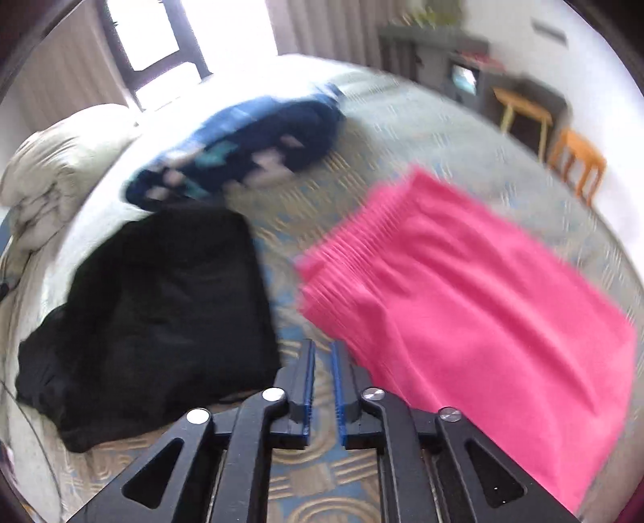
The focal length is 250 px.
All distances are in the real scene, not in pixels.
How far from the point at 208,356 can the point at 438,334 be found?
0.16 metres

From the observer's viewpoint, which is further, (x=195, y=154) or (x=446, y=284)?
(x=195, y=154)

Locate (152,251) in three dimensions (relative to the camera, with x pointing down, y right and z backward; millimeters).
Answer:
(-31, -174, -208)

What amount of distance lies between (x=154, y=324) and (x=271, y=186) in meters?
0.19

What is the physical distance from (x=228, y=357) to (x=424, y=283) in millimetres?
144

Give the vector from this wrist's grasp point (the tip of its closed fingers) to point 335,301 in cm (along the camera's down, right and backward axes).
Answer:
(-2.5, 0.5, -1.4)

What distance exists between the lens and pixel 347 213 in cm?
22.0

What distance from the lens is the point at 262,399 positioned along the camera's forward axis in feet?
0.24

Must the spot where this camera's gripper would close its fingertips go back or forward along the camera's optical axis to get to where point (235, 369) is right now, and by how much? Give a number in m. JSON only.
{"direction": "forward", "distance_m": 0.028}

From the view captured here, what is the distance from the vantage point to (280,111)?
0.21 m

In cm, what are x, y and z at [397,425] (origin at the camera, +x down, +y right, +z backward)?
(4.2, 2.1, -6.2)

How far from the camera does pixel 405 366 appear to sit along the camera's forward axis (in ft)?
0.41

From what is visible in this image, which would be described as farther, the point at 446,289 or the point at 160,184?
the point at 160,184

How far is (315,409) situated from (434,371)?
78 mm

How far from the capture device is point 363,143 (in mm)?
280

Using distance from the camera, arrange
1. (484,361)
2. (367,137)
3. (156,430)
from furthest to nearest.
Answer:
1. (367,137)
2. (156,430)
3. (484,361)

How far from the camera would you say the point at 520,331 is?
0.12 metres

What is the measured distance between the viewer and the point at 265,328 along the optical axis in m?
0.17

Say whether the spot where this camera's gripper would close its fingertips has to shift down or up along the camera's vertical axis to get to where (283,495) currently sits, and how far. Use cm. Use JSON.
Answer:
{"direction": "down", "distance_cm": 10.5}

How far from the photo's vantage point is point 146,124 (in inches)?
31.19

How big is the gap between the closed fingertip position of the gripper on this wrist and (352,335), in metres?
0.02

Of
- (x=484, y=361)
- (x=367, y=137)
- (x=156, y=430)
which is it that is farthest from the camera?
(x=367, y=137)

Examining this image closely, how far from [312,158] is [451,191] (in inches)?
6.15

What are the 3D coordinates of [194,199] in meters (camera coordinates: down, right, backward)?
(-0.103, -0.161, -0.266)

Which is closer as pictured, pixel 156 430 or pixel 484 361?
pixel 484 361

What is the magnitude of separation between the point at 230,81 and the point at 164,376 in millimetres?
1146

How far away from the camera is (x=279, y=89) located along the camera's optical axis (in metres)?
0.49
